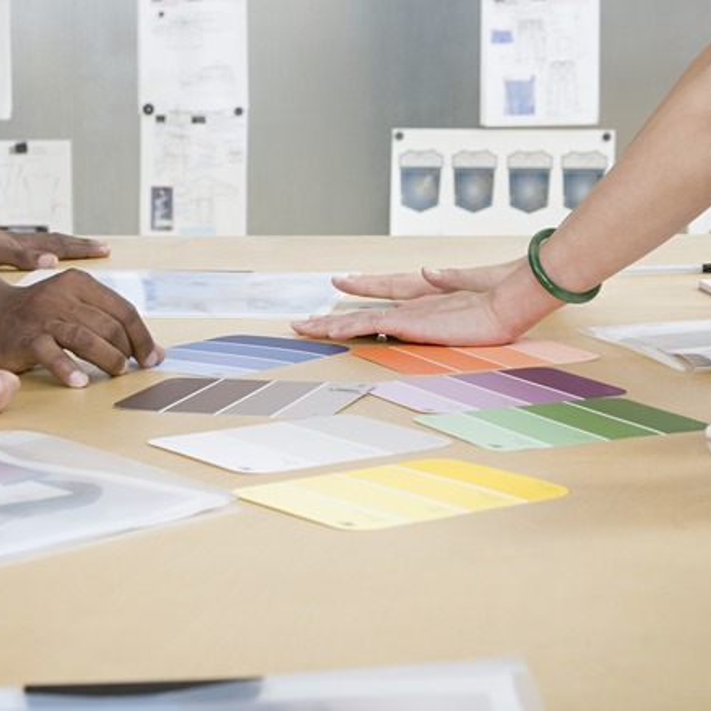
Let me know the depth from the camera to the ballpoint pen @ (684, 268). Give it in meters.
About 2.065m
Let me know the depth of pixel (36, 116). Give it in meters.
About 2.787m
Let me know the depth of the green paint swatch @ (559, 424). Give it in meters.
About 1.428m
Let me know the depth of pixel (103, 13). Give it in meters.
About 2.770m
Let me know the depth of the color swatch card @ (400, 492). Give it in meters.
About 1.289m
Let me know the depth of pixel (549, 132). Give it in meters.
About 2.796m
